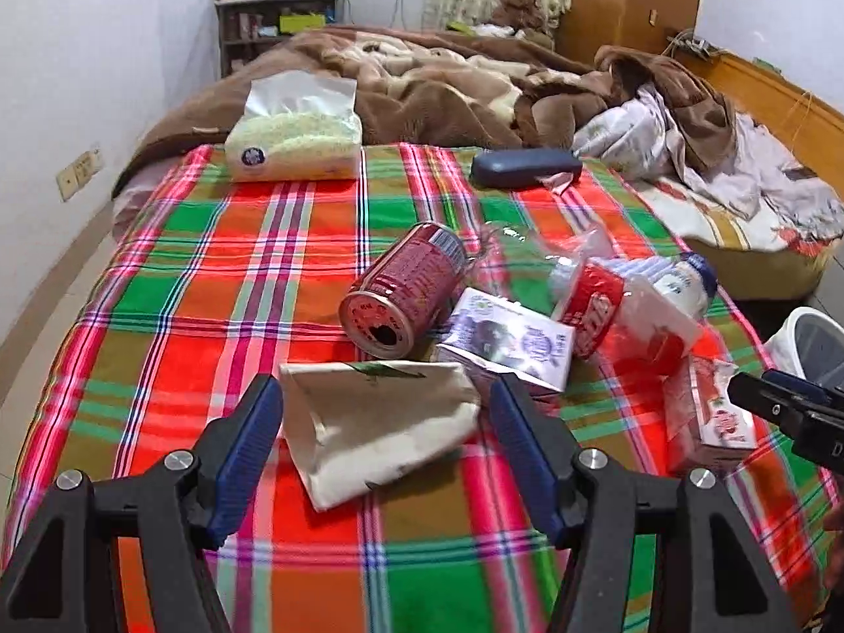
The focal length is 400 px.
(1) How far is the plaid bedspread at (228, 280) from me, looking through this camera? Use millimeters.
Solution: 274 millimeters
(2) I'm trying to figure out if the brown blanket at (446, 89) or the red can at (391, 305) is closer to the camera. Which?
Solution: the red can
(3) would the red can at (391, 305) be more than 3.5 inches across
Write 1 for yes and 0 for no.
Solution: 0
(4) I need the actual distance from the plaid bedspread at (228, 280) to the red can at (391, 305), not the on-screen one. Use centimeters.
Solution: 13.6 centimeters
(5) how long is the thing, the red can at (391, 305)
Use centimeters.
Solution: 9.2 centimeters
